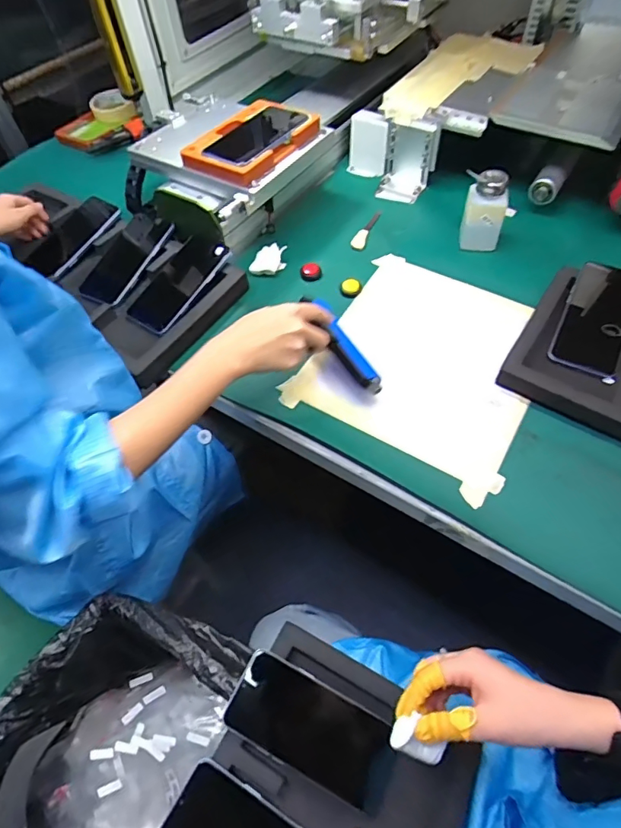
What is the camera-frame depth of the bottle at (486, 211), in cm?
71.4
